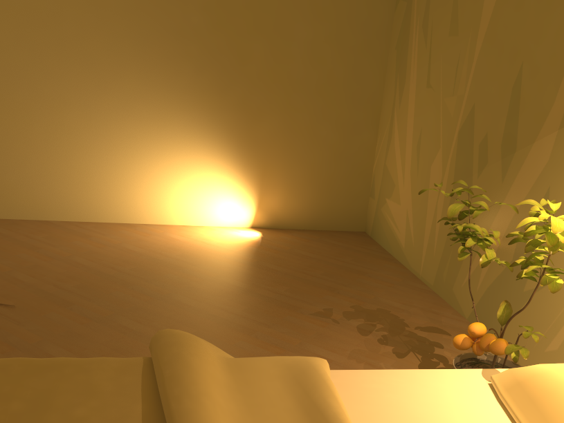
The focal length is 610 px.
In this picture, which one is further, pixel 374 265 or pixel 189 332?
pixel 374 265

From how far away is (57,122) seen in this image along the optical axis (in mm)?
4071

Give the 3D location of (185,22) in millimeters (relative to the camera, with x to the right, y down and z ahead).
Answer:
(-641, -1249, 4077)

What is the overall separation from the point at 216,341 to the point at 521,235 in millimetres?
1322

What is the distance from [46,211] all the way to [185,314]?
1.80 meters

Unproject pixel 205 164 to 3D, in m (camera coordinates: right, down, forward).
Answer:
(-0.54, -0.33, 4.34)

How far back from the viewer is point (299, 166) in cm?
449

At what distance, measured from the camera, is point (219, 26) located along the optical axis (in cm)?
413

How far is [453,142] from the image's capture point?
3427 mm

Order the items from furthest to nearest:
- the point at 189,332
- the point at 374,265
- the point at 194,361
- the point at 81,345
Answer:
the point at 374,265, the point at 189,332, the point at 81,345, the point at 194,361

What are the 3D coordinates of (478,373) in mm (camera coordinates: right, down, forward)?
(569, 470, 1785)

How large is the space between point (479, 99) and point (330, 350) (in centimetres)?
150

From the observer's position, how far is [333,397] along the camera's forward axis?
1.43 meters

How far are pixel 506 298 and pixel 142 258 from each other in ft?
6.66

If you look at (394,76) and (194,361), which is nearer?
(194,361)

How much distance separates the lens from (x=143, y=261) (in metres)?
3.58

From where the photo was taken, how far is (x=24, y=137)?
4049 millimetres

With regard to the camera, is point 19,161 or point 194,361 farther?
point 19,161

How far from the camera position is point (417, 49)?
3.95m

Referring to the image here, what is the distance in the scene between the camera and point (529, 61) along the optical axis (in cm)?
279

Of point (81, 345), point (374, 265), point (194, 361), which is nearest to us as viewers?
point (194, 361)

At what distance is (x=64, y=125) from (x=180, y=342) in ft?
9.61

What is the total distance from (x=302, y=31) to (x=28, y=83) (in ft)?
6.11
